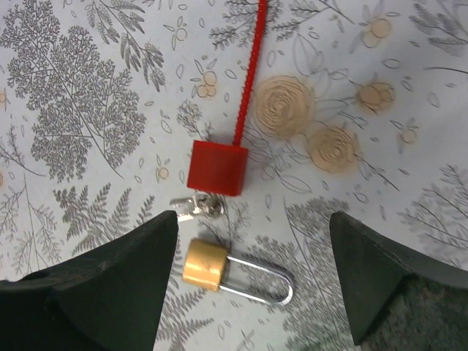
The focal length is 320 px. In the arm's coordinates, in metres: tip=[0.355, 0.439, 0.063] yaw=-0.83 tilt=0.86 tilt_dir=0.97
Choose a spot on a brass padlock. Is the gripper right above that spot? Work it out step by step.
Brass padlock: pixel (208, 257)
Spot straight below the gripper: (276, 203)
Offset right in the picture ≈ -0.043 m
Offset up in the picture ≈ -0.035 m
Picture right, in the arm's axes = (cos(yaw), sin(yaw)) = (cos(-0.83), sin(-0.83)) = (0.675, -0.738)
Picture up, in the arm's axes = (-sin(yaw), cos(yaw)) = (0.738, 0.675)
Move = offset right * picture right + offset up * picture up = -0.043 * (0.675, -0.738) + (-0.035) * (0.738, 0.675) = (-0.055, 0.008) m
New position = tip + move = (0.355, 0.439) + (-0.055, 0.008) = (0.300, 0.447) m
Length of the move = sqrt((-0.055)^2 + 0.008^2) = 0.056 m
Lined up (within 0.02 m)? 0.056 >= 0.02, so no
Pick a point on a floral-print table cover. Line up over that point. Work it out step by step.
Floral-print table cover: pixel (404, 124)
Spot straight below the gripper: (276, 203)
Offset right in the picture ≈ 0.074 m
Offset up in the picture ≈ 0.049 m
Picture right, in the arm's axes = (cos(yaw), sin(yaw)) = (cos(-0.83), sin(-0.83)) = (0.675, -0.738)
Picture up, in the arm's axes = (-sin(yaw), cos(yaw)) = (0.738, 0.675)
Move = offset right * picture right + offset up * picture up = 0.074 * (0.675, -0.738) + 0.049 * (0.738, 0.675) = (0.086, -0.022) m
New position = tip + move = (0.355, 0.439) + (0.086, -0.022) = (0.441, 0.417) m
Length of the move = sqrt(0.086^2 + (-0.022)^2) = 0.089 m
Lined up already (within 0.02 m)? 0.089 >= 0.02, so no
